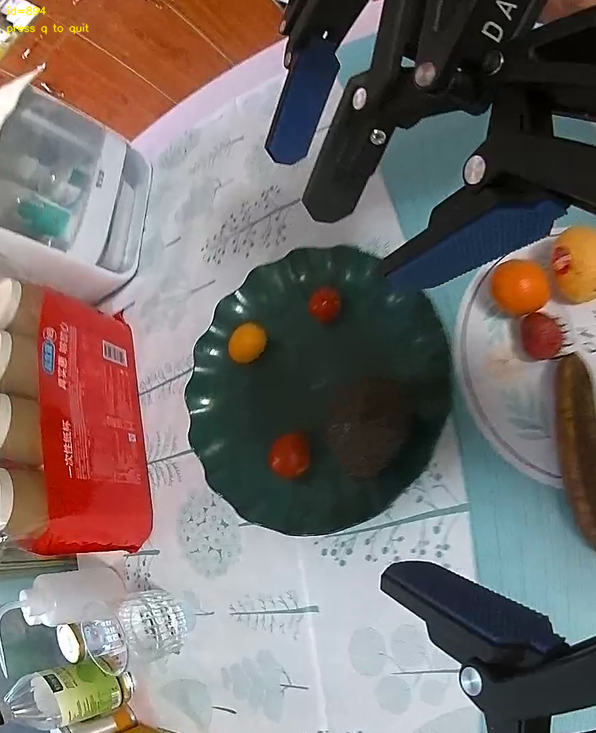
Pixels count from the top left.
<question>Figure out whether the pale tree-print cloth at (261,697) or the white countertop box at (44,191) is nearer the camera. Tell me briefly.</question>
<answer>Looks like the pale tree-print cloth.</answer>
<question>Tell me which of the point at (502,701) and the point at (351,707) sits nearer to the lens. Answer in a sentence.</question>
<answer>The point at (502,701) is the nearer one.</answer>
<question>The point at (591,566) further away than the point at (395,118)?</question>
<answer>Yes.</answer>
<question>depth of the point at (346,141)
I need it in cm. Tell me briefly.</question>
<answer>Roughly 11.3 centimeters.</answer>
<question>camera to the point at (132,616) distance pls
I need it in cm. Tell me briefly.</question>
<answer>Looks like 33.1 centimeters.</answer>
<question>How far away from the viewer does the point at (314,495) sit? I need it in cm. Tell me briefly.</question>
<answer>Maybe 31.6 centimeters.</answer>
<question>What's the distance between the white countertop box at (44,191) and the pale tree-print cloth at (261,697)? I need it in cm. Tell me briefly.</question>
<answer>~62.5 centimeters</answer>
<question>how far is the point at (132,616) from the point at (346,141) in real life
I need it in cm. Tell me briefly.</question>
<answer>roughly 41.8 centimeters</answer>
